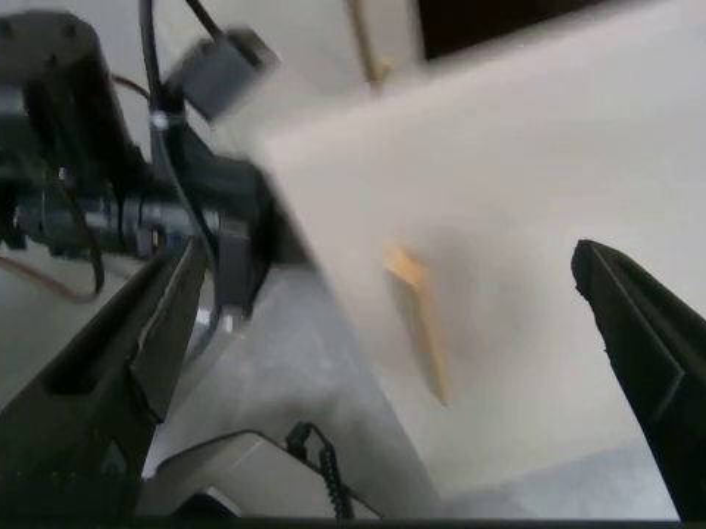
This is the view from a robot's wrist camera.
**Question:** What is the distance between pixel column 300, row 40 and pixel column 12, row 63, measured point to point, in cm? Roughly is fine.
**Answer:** 38 cm

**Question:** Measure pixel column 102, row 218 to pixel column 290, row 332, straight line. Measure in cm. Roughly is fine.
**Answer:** 81 cm

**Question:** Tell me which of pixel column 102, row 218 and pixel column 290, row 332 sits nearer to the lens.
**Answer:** pixel column 102, row 218

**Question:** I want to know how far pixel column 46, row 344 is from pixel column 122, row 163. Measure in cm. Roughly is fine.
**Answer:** 62 cm

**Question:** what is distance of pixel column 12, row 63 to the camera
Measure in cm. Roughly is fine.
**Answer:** 21 cm

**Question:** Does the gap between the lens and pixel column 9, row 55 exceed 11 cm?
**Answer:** yes

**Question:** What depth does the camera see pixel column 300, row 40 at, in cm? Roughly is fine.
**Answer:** 54 cm

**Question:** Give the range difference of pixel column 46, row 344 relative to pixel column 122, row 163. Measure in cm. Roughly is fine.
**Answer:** 48 cm

